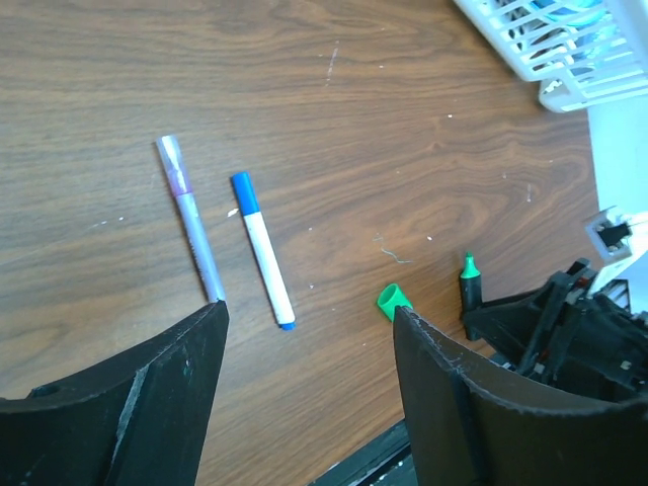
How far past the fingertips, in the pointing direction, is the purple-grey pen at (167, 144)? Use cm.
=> Something like 13.5 centimetres.
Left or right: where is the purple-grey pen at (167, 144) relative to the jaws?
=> I'm going with left.
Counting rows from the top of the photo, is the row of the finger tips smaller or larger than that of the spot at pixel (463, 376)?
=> The row number is smaller for the finger tips.
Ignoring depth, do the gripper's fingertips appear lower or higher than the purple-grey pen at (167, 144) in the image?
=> The gripper's fingertips are lower in the image.
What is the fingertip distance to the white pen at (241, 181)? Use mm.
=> That's about 160 millimetres.
